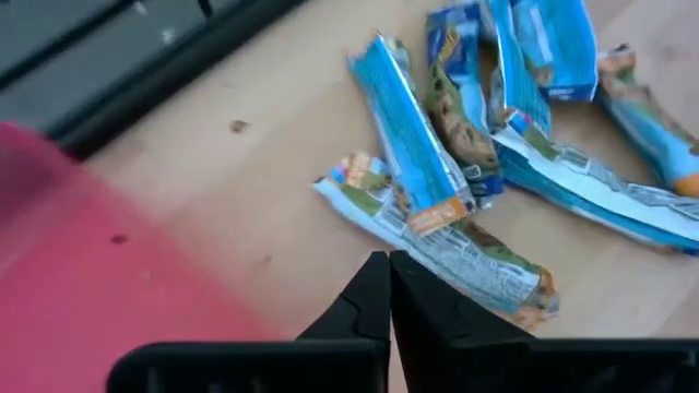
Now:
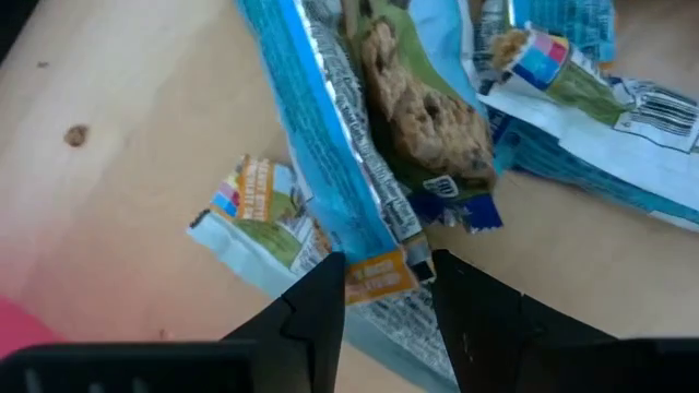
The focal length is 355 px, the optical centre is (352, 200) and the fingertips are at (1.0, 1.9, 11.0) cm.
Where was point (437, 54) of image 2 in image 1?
[471, 113]
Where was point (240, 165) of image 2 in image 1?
[353, 153]
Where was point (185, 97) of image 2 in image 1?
[316, 116]
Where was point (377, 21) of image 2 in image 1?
[445, 91]
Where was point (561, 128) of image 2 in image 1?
[529, 155]
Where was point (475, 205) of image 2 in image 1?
[489, 182]
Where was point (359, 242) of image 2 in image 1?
[429, 197]
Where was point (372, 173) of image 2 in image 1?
[444, 156]
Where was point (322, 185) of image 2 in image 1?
[409, 165]
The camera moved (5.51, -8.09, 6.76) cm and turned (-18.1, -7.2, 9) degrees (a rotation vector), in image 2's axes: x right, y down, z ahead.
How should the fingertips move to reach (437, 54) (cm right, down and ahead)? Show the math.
Match in image 1: (471, 113)
Lens distortion: small
With the camera's turn undone = (471, 113) rotated by (18.1, 7.2, -9) degrees = (518, -57)
Parallax in y = -57 − 54 = -111 px
Pixels from centre = -57 − 200 = -257 px
Depth = (focal length × move down − pixels from centre × move ahead) ÷ parallax = (355 × (-8.09) − (-257) × 6.76) ÷ (-111) = (-2871.95 − (-1737.32)) ÷ (-111) = -1134.63 ÷ (-111) = 10.2 cm
Right of the camera = (x − centre x) × depth ÷ focal length = (437 − 352) × 10.2 ÷ 355 = 2.4 cm
Down from the camera = (y − centre y) × depth ÷ focal length = (54 − 200) × 10.2 ÷ 355 = -4.2 cm
From the fingertips = (right, down, depth) − fingertips = (2.4, -4.2, 10.2) − (1.0, 1.9, 11.0) = (1.4, -6.1, -0.8) cm
Between the fingers? no
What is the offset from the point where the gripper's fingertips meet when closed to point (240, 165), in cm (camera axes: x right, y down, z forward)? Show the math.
Match in image 1: (353, 153)
Lens distortion: small
With the camera's turn undone = (353, 153) rotated by (18.1, 7.2, -9) degrees = (383, 26)
Parallax in x = 383 − 240 = 143 px
Pixels from centre = 383 − 352 = 31 px
Depth = (focal length × move right − pixels from centre × move ahead) ÷ parallax = (355 × 5.51 − 31 × 6.76) ÷ 143 = (1956.05 − 209.56) ÷ 143 = 1746.49 ÷ 143 = 12.2 cm
Right of the camera = (x − centre x) × depth ÷ focal length = (240 − 352) × 12.2 ÷ 355 = -3.8 cm
Down from the camera = (y − centre y) × depth ÷ focal length = (165 − 200) × 12.2 ÷ 355 = -1.2 cm
From the fingertips = (right, down, depth) − fingertips = (-3.8, -1.2, 12.2) − (1.0, 1.9, 11.0) = (-4.8, -3.1, 1.2) cm
Between the fingers? no
